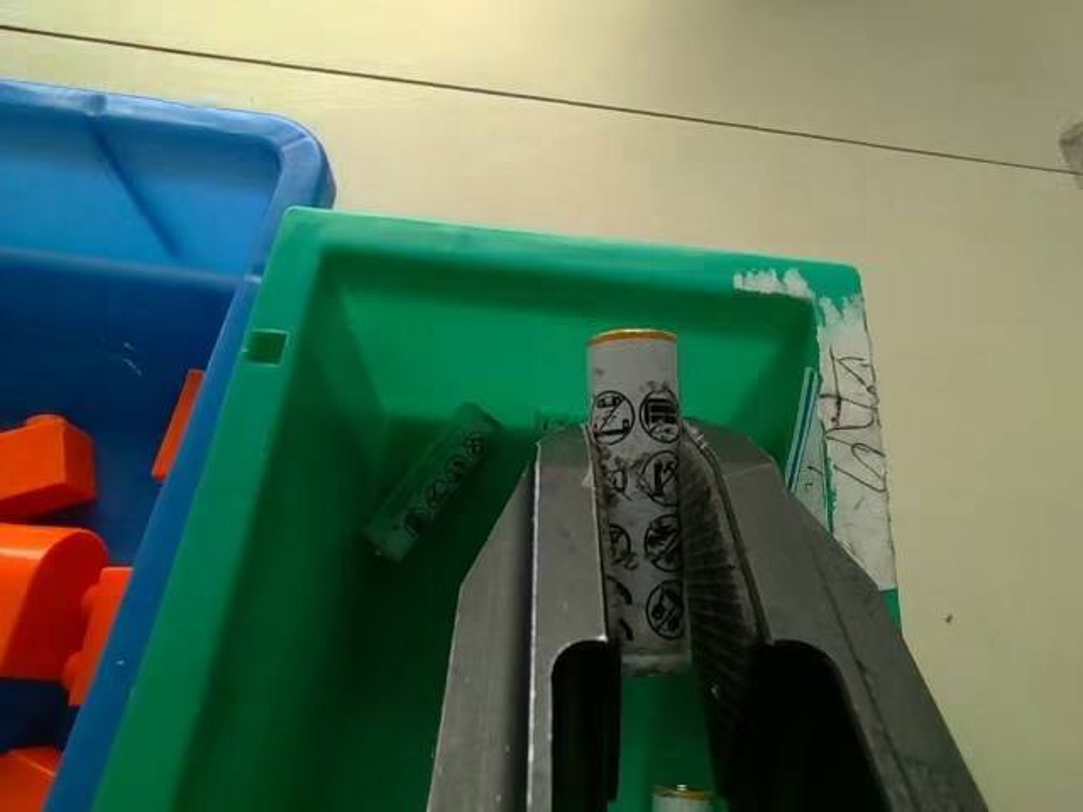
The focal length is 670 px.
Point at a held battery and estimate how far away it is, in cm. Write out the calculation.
Pixel: (635, 493)
Endpoints: (632, 330), (643, 673)
Size in the image = √((643 − 632)² + (673 − 330)²) = 343 px
Real size ≈ 4.6 cm
Distance from the camera = focal length × real size / size in the image = 670 × 4.6 / 343 = 9.0 cm
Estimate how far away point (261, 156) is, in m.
0.167
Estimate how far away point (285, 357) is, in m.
0.122
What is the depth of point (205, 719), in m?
0.099
